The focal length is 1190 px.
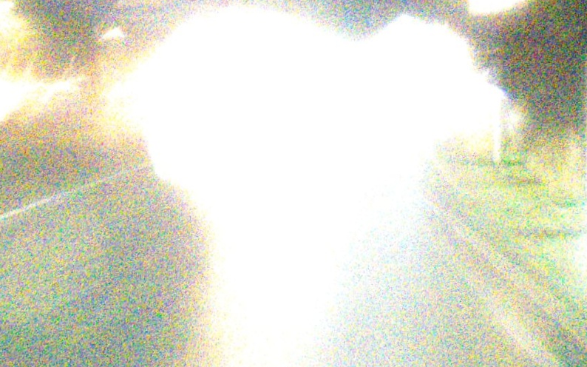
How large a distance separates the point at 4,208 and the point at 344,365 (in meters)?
8.22

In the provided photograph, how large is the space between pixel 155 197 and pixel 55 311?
744 centimetres

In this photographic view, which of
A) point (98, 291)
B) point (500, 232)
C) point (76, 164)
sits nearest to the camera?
point (98, 291)

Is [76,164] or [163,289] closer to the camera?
[163,289]

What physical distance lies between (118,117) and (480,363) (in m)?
31.1

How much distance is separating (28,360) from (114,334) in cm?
79

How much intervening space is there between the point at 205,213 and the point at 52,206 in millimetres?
2040

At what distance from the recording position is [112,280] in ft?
30.1

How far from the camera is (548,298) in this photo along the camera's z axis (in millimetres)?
8658

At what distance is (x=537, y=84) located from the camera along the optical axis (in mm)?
21016

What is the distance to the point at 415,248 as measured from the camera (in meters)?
11.3

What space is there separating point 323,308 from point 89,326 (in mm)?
1698

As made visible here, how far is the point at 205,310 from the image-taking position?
8044 mm

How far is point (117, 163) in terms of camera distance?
2149 centimetres

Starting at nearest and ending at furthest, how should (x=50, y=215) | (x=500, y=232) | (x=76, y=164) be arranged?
(x=500, y=232)
(x=50, y=215)
(x=76, y=164)

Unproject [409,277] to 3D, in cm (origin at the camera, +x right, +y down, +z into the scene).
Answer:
(93, 72, 974)

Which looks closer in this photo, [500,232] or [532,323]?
[532,323]

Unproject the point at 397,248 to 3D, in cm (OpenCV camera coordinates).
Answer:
(98, 58, 1135)

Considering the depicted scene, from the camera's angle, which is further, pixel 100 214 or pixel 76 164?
pixel 76 164

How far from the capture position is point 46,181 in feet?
58.5

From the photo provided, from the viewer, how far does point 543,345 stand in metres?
7.31

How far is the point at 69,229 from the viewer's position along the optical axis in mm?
12106

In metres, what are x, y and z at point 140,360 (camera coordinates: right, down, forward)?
(-0.85, 0.93, 6.68)
